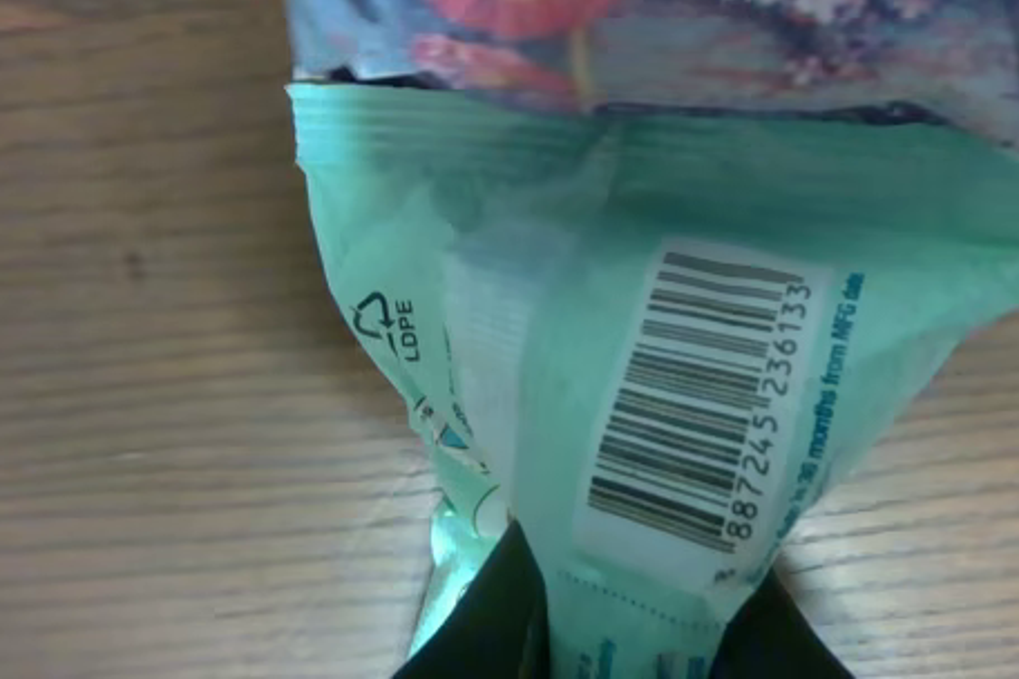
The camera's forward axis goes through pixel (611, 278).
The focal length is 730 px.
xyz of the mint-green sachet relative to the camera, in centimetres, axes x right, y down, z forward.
(0.5, 0.2, 7.3)

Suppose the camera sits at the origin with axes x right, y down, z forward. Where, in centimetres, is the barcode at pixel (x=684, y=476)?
(0.7, 1.8, 6.7)

